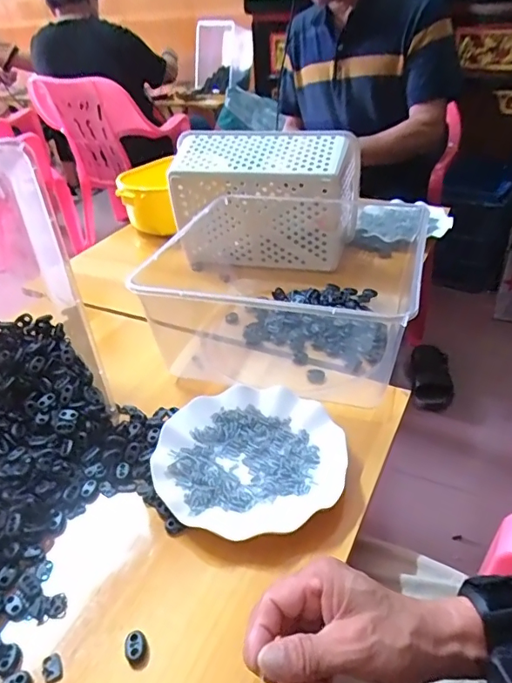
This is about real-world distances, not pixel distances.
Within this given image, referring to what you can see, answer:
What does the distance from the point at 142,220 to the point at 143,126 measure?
1006mm

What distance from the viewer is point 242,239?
0.821 meters

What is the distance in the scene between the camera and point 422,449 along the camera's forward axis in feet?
3.834

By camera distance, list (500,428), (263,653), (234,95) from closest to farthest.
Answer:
(263,653)
(500,428)
(234,95)

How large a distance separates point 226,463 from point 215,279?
15.97 inches

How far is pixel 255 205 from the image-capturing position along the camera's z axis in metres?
0.773

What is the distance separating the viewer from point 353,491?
1.511 feet

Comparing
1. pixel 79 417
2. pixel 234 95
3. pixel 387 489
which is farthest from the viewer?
pixel 234 95

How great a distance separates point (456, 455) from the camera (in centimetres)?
116.5

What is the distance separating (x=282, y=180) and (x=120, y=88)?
1205 mm

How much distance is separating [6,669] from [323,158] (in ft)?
2.260

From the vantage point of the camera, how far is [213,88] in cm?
243.6

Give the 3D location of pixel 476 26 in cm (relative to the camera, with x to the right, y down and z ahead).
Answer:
(66.1, -94.3, 150.0)

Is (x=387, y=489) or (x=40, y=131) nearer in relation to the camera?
(x=387, y=489)

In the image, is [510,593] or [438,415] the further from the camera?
[438,415]

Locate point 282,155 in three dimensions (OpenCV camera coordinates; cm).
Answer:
(4.0, -27.9, 75.1)

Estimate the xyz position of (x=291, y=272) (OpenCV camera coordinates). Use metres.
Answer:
(0.059, -0.116, 0.842)

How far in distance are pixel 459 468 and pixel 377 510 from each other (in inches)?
10.03

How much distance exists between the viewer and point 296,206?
76.1 cm

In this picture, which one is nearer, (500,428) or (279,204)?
(279,204)

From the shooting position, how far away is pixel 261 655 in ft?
0.980

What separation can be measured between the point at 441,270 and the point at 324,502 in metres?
1.443

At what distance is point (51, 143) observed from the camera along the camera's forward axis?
98.94 inches
